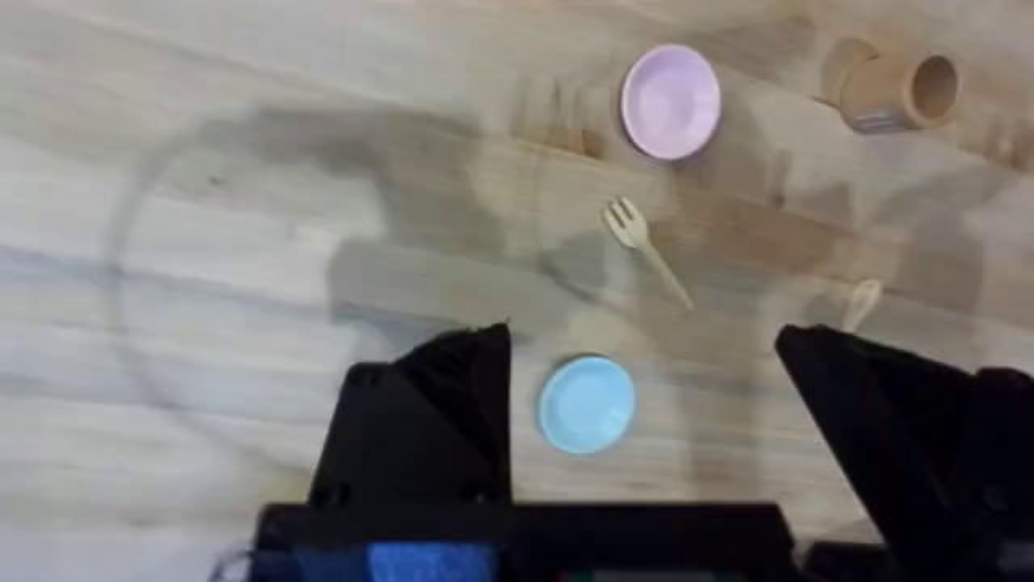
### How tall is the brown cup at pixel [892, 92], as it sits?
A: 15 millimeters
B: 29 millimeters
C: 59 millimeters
C

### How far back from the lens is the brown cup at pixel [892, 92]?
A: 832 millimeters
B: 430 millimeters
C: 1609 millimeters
B

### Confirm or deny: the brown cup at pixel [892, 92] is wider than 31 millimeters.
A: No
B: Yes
B

